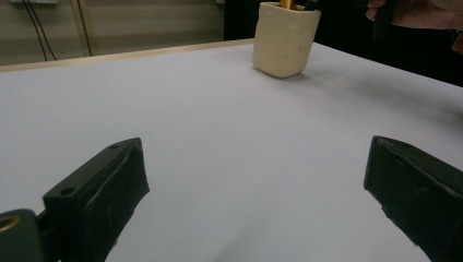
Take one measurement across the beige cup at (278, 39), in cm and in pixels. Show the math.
Actual size ≈ 9.5 cm
Edge pixels: (256, 35), (311, 46)
Size in the image = √((311 - 256)² + (46 - 35)²) = 56 px
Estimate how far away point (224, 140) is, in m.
0.25
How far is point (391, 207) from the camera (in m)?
0.08
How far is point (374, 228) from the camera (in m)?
0.18
